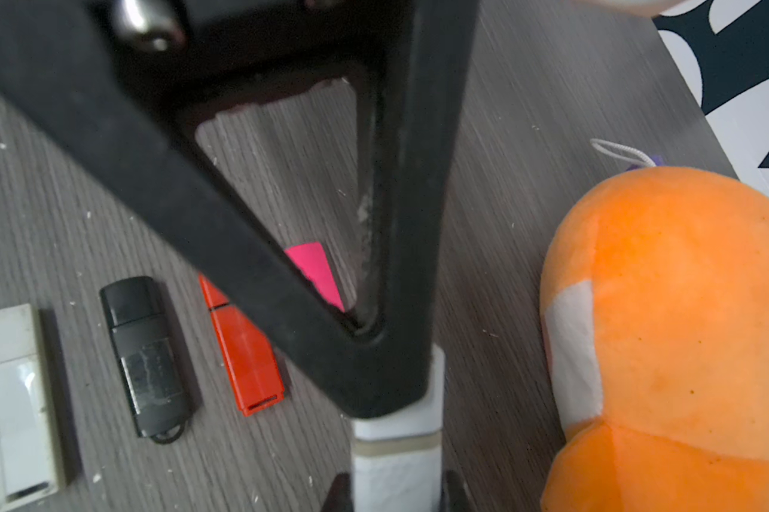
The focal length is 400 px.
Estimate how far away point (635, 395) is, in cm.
14.8
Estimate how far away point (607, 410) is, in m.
0.156
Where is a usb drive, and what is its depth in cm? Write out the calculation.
Location: (397, 478)
Opposite edges: (351, 480), (442, 482)
Span in the image = √((442 − 351)² + (482 − 480)²) = 91 px
Actual span ≈ 1.8 cm
Distance from the camera = focal length × actual span / span in the image = 400 × 1.8 / 91 = 7.9 cm
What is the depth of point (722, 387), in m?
0.137
